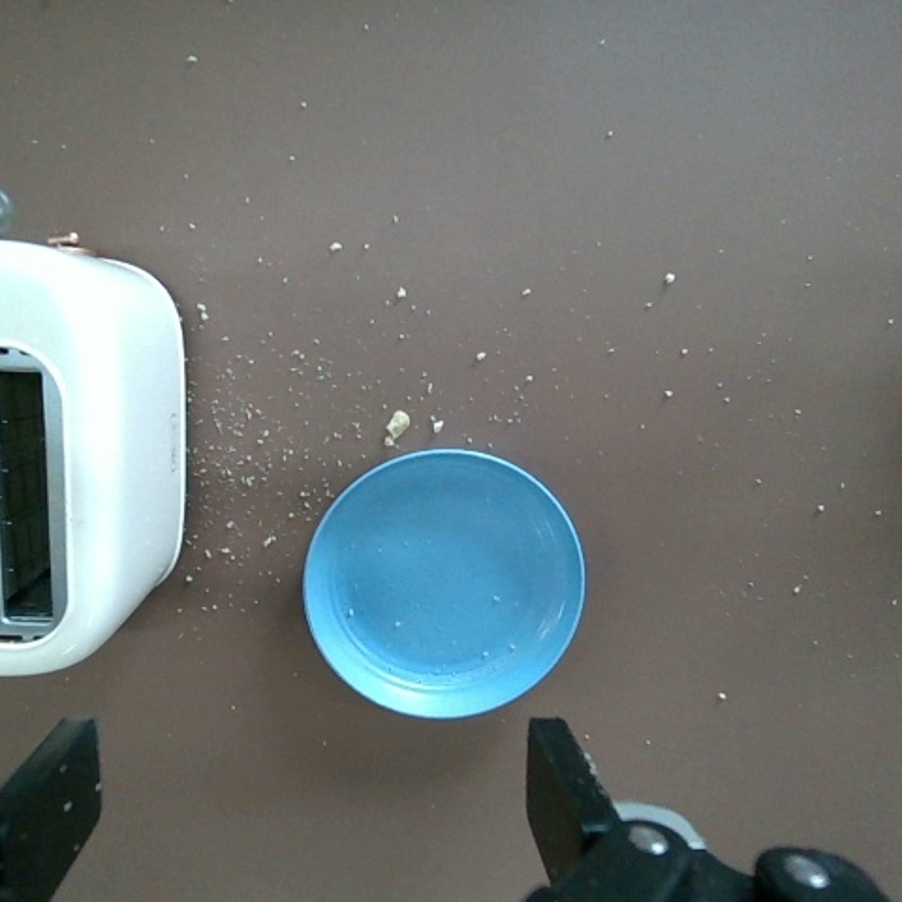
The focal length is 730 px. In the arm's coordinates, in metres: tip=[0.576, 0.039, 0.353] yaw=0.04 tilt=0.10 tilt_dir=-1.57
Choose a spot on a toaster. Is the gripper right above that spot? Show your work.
Toaster: at (113, 453)
Spot straight below the gripper: (348, 450)
Error right in the picture ≈ -0.116 m
Error up in the picture ≈ 0.028 m
Picture right, in the arm's axes = (cos(yaw), sin(yaw)) = (cos(0.04), sin(0.04)) = (0.999, 0.040)
Picture up, in the arm's axes = (-sin(yaw), cos(yaw)) = (-0.040, 0.999)
Move = error right * picture right + error up * picture up = -0.116 * (0.999, 0.040) + 0.028 * (-0.040, 0.999) = (-0.117, 0.023) m
New position = tip + move = (0.576, 0.039) + (-0.117, 0.023) = (0.459, 0.062) m
Length of the move = sqrt((-0.117)^2 + 0.023^2) = 0.119 m
Lined up (within 0.02 m)? 0.119 >= 0.02, so no
